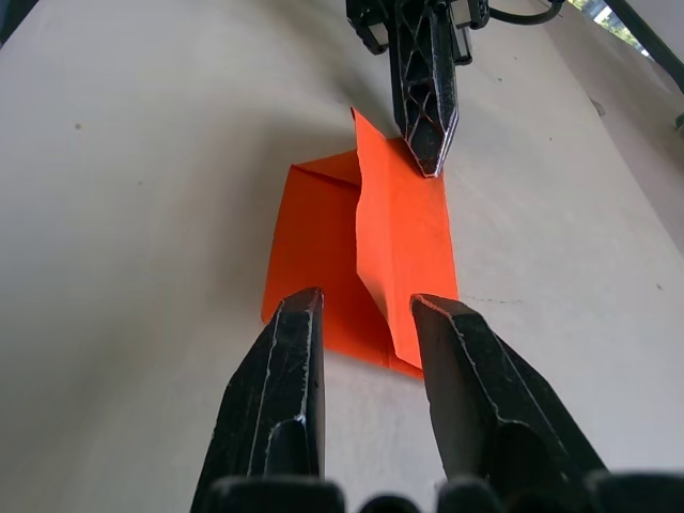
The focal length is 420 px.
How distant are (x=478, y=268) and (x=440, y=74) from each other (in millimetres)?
81

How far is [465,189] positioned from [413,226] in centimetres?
5.8

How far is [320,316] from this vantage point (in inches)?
3.48

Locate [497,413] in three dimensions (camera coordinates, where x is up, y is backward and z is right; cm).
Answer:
(-2.3, -6.0, 2.2)

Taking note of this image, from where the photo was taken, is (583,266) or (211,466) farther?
(583,266)

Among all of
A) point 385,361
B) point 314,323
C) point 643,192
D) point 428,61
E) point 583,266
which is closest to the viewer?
point 314,323

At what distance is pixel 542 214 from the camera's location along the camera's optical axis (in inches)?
9.13

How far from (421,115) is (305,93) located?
5.5cm

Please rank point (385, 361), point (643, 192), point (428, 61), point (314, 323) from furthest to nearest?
point (643, 192) → point (428, 61) → point (385, 361) → point (314, 323)

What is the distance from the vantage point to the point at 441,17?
166mm

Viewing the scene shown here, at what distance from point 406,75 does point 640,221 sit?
0.747 ft

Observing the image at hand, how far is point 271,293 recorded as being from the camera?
0.13m

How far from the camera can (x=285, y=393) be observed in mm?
62

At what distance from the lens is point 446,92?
0.17 m

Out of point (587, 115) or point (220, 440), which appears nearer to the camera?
point (220, 440)

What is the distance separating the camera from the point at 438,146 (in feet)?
0.56

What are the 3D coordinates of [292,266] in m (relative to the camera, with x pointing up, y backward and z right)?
(-0.004, -0.132, -0.016)

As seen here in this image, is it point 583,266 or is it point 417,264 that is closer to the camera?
point 417,264

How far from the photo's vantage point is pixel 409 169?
177mm

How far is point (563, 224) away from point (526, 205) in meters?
0.03

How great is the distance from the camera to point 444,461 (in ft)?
0.25

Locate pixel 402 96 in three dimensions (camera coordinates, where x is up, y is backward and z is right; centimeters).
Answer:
(6.5, -17.2, 2.4)

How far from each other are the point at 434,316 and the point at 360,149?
0.09 m
